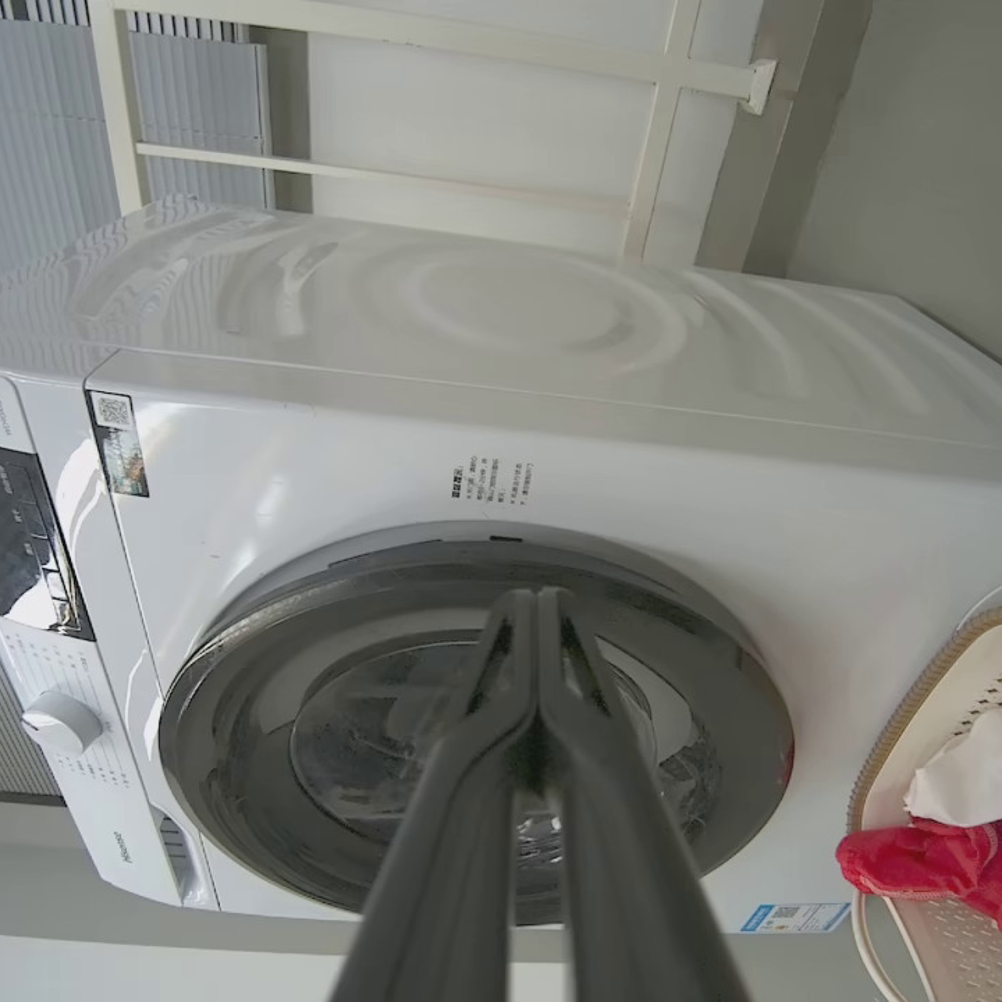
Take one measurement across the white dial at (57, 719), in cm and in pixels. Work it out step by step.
True span ≈ 5.4 cm
Endpoints: (36, 698), (85, 748)
Apparent span = sqrt((85 - 36)^2 + (748 - 698)^2) = 70 px
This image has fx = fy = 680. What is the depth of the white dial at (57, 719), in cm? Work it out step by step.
Depth = focal length * true span / apparent span = 680 * 5.4 / 70 = 52.5 cm
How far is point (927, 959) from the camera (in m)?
0.531
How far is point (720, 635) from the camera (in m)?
0.426
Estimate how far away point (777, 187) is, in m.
1.113
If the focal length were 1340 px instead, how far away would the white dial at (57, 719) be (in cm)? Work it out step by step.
Depth = focal length * true span / apparent span = 1340 * 5.4 / 70 = 103.4 cm
